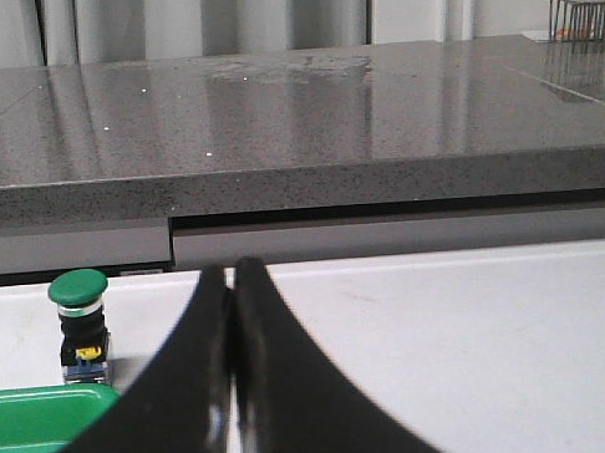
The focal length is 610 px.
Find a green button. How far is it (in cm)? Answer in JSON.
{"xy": [79, 286], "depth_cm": 40.0}
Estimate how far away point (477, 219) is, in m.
0.568
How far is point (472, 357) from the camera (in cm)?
42.5
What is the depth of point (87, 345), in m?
0.402
